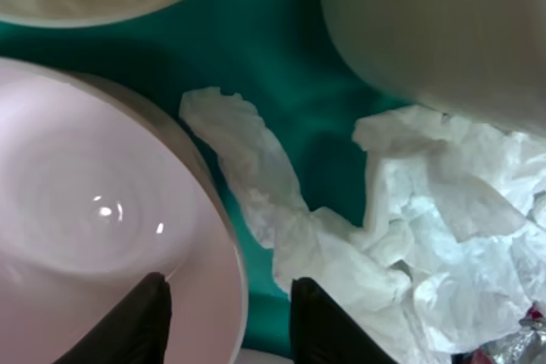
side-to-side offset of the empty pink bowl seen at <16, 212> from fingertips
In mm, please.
left by 74 millimetres
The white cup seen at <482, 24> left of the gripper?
no
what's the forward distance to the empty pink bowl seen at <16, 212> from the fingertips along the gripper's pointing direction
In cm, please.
about 4.7 centimetres
